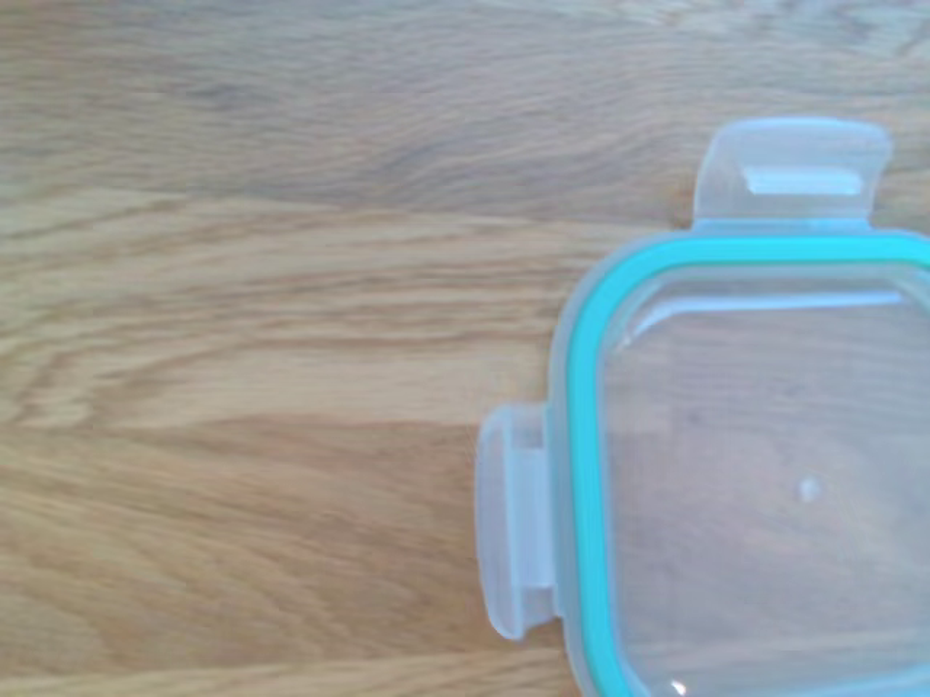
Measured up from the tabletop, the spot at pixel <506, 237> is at 0.0 centimetres.
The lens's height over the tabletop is 20.0 centimetres.
